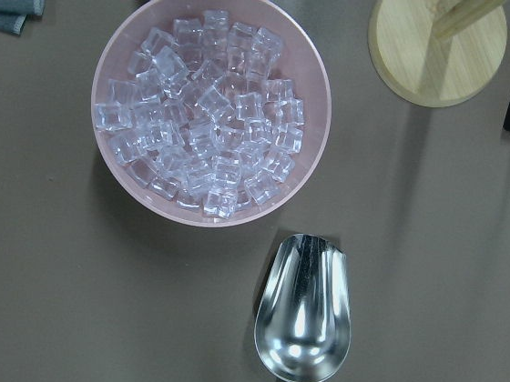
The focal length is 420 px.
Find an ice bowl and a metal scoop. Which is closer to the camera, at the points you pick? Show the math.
Ice bowl: pixel (300, 64), depth ≈ 37.4 cm
Metal scoop: pixel (302, 322), depth ≈ 43.0 cm
Compare the depths: 37.4 < 43.0
Answer: ice bowl
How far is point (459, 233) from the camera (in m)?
0.465
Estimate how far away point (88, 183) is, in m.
0.440
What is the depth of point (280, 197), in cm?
36.4
